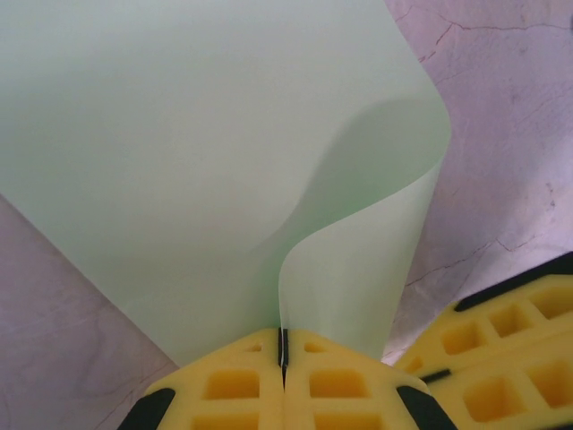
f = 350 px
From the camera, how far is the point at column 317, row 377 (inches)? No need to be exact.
roughly 3 in
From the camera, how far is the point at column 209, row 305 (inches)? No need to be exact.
roughly 3 in
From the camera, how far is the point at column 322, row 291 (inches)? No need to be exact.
roughly 4 in
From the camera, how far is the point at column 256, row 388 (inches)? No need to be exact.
roughly 3 in
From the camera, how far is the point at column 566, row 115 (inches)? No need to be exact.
roughly 6 in
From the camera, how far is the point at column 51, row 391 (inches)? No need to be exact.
roughly 3 in
